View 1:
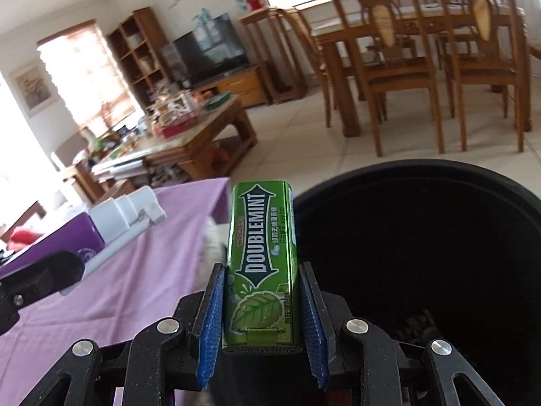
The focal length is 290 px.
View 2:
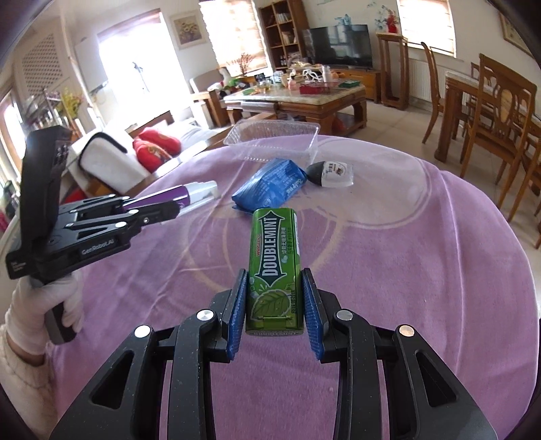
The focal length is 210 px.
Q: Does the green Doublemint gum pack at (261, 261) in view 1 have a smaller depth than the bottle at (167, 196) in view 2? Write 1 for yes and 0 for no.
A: 1
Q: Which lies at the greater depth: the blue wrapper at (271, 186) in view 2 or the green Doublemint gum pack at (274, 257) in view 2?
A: blue wrapper
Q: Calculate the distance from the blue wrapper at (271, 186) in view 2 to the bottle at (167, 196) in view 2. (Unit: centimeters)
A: 9.9
